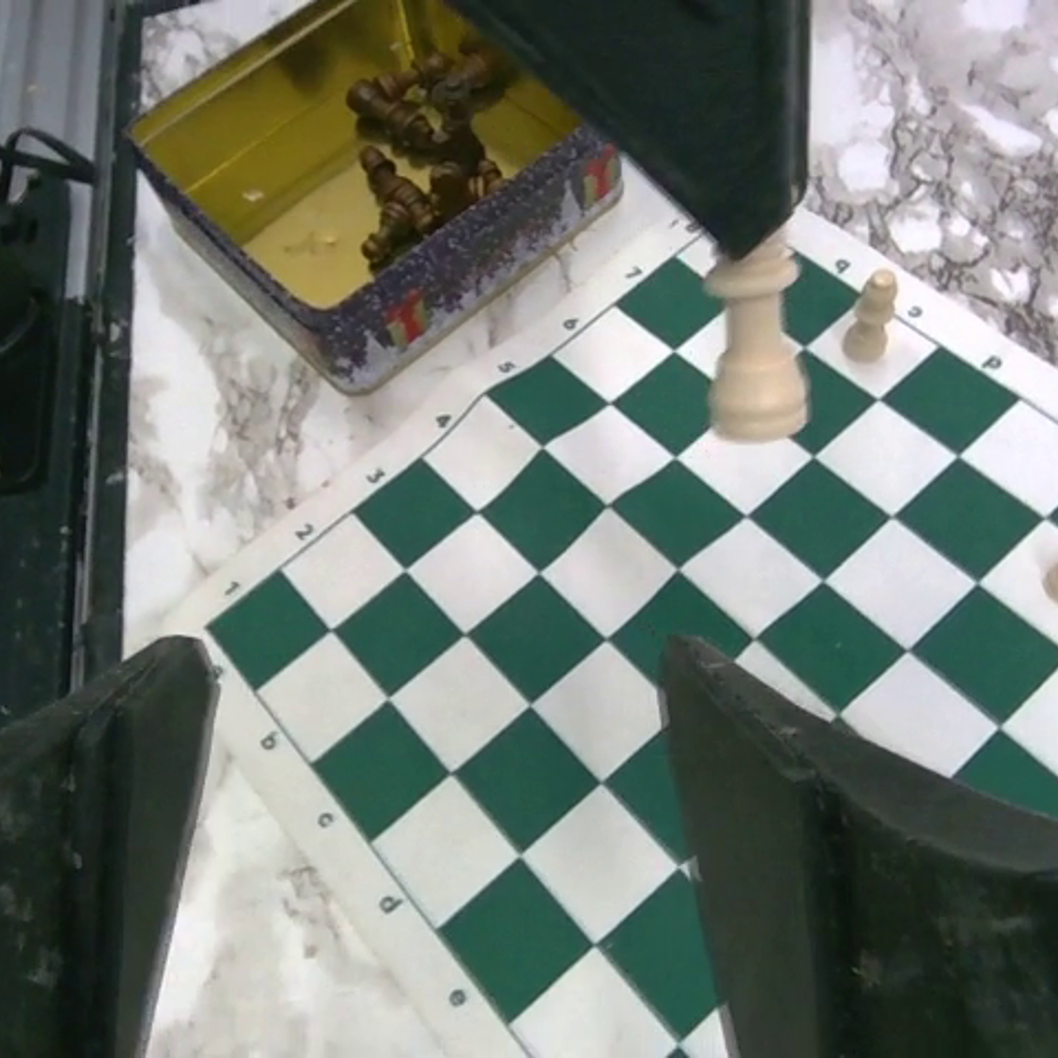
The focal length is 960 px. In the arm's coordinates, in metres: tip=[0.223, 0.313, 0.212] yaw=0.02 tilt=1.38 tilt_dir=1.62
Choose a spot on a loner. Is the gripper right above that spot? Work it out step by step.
Loner: at (869, 316)
Spot straight below the gripper: (534, 872)
Error right in the image ≈ 0.139 m
Error up in the image ≈ 0.193 m
Image right, in the arm's axes = (cos(yaw), sin(yaw)) = (cos(0.02), sin(0.02)) = (1.000, 0.020)
Image up, in the arm's axes = (-sin(yaw), cos(yaw)) = (-0.020, 1.000)
Move = error right × image right + error up × image up = 0.139 × (1.000, 0.020) + 0.193 × (-0.020, 1.000) = (0.135, 0.196) m
Target = tip + move = (0.223, 0.313) + (0.135, 0.196) = (0.358, 0.509) m
Length of the move = √(0.135² + 0.196²) = 0.238 m
Lined up (within 0.02 m)? 0.238 ≥ 0.02, so no
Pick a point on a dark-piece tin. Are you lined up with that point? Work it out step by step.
Dark-piece tin: at (254, 177)
Spot straight below the gripper: (534, 872)
Error right in the image ≈ -0.129 m
Error up in the image ≈ 0.341 m
Image right, in the arm's axes = (cos(yaw), sin(yaw)) = (cos(0.02), sin(0.02)) = (1.000, 0.020)
Image up, in the arm's axes = (-sin(yaw), cos(yaw)) = (-0.020, 1.000)
Move = error right × image right + error up × image up = -0.129 × (1.000, 0.020) + 0.341 × (-0.020, 1.000) = (-0.136, 0.338) m
Target = tip + move = (0.223, 0.313) + (-0.136, 0.338) = (0.087, 0.651) m
Length of the move = √((-0.136)² + 0.338²) = 0.364 m
Lined up (within 0.02 m)? 0.364 ≥ 0.02, so no
